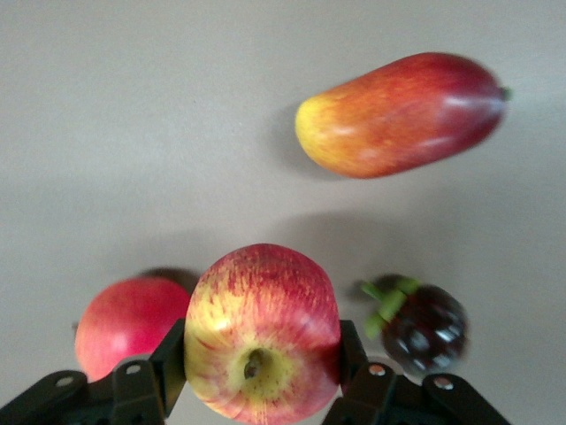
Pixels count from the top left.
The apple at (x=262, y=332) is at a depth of 5.1 inches.
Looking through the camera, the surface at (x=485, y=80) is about 7.3 inches away.
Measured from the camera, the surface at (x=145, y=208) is 10.2 inches away.
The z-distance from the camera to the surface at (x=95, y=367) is 8.6 inches.
